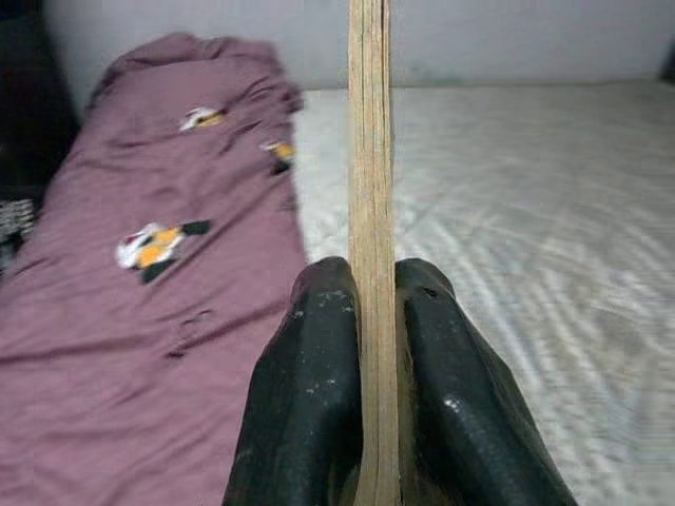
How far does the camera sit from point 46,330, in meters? approx. 0.501 metres
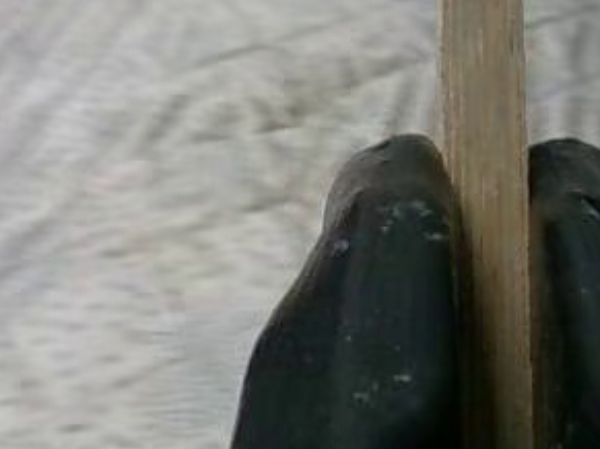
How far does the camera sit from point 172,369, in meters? approx. 0.508 metres
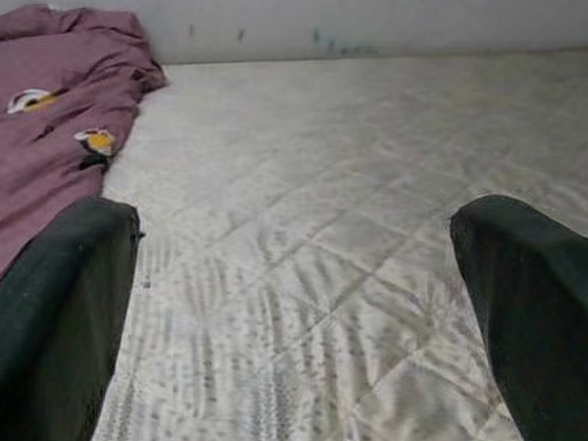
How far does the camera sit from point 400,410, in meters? approx. 0.512 metres
